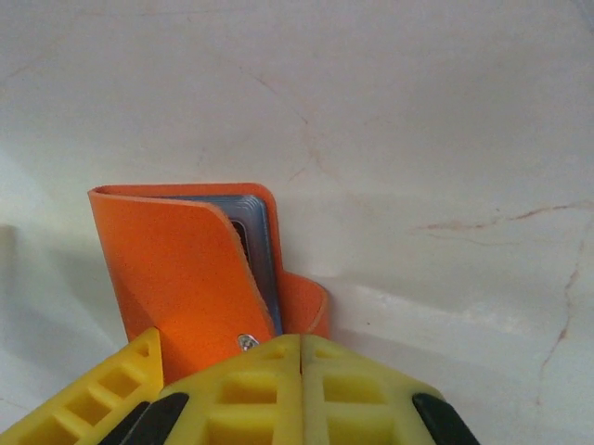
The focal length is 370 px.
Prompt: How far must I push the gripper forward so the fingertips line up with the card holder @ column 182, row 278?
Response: 2.5 centimeters

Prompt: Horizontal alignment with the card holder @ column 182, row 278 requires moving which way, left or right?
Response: left

